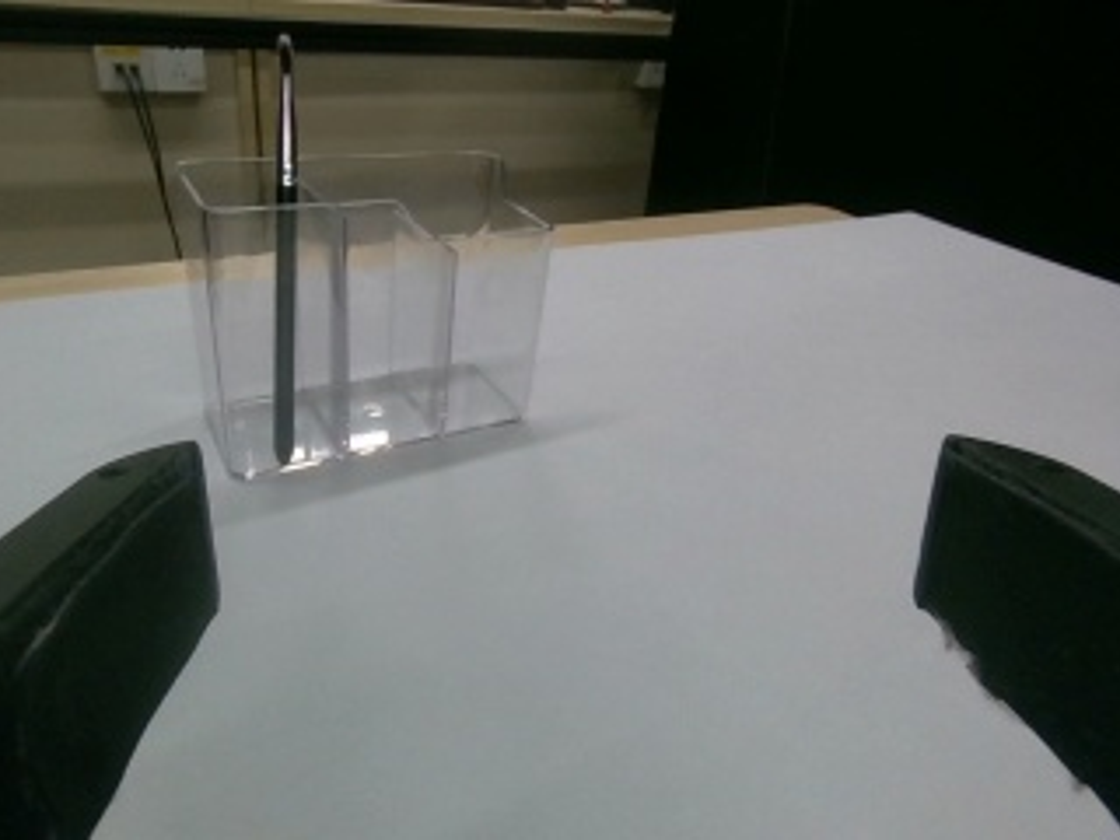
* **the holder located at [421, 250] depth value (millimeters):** 264
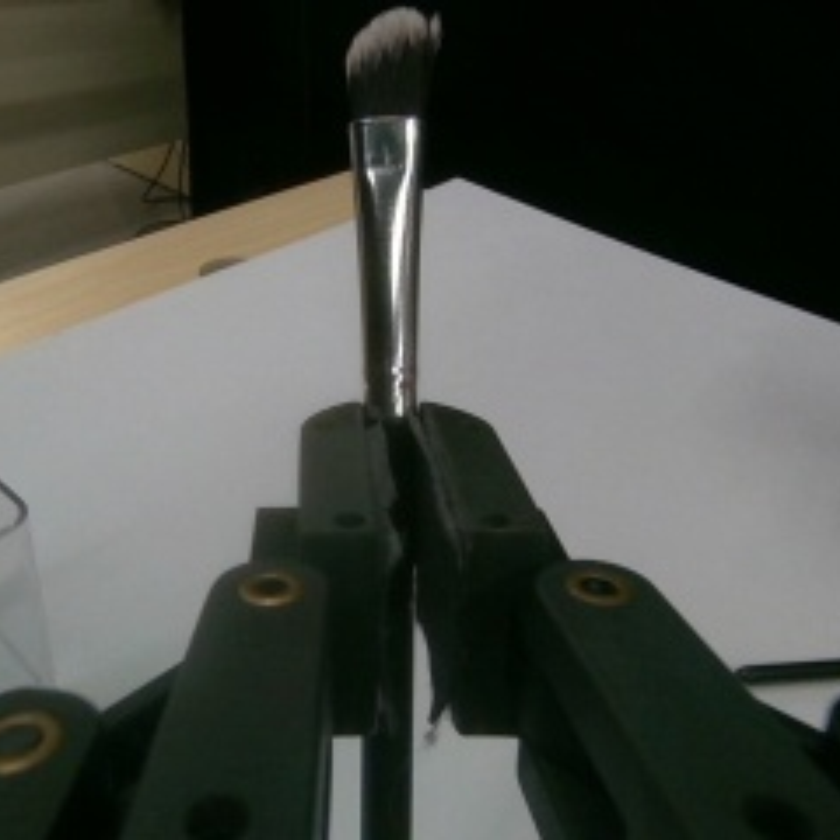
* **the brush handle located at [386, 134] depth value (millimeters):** 95
